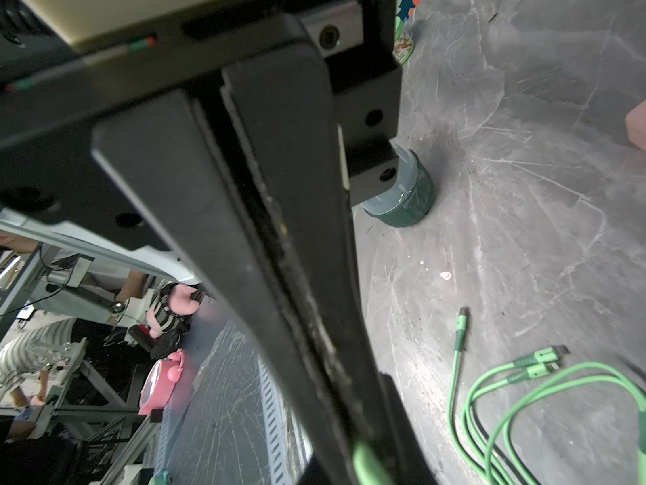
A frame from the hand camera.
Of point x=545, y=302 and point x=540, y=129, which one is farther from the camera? Probably point x=540, y=129.
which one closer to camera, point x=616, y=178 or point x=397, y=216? Going with point x=616, y=178.
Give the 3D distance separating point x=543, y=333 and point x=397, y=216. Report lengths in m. That's roughly 0.177 meters.
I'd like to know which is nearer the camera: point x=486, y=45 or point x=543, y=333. Point x=543, y=333, by the look of it.
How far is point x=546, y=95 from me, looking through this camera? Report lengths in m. Its depth is about 0.268 meters.
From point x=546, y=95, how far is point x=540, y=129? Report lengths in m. 0.044 meters
